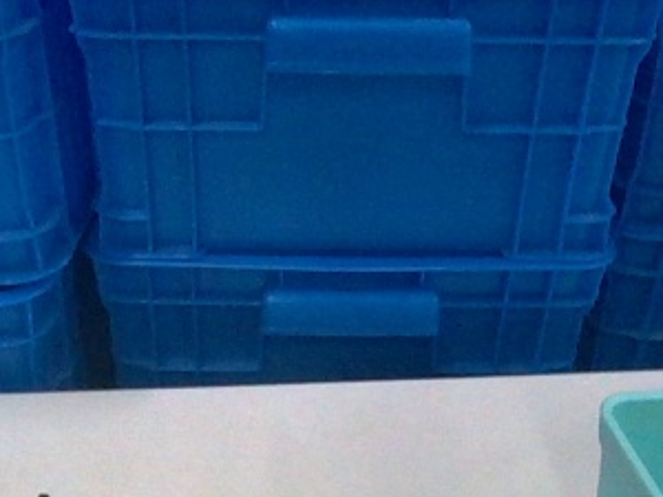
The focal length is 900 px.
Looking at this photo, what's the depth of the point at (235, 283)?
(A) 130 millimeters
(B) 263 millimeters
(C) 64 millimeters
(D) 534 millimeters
D
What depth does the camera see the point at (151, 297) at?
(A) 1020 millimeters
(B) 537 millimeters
B
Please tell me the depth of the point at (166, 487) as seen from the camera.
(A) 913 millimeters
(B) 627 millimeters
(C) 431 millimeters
C
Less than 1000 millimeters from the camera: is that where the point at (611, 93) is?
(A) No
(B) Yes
B
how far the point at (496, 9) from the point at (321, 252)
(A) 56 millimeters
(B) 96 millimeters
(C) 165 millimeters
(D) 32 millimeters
C
